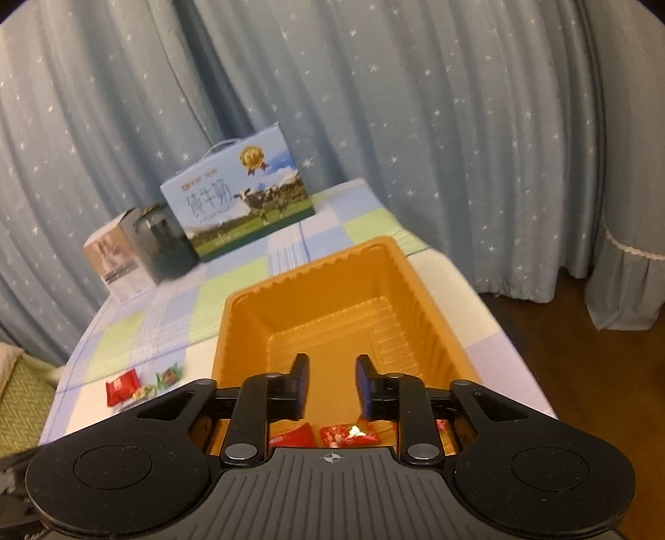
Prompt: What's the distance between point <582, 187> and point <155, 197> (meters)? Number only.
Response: 1.494

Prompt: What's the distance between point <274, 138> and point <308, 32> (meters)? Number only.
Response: 0.345

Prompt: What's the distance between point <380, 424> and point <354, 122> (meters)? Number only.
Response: 0.729

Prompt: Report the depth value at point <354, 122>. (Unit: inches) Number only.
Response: 28.7

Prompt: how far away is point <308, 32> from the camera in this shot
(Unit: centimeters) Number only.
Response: 57.4

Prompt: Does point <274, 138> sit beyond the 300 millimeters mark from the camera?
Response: Yes

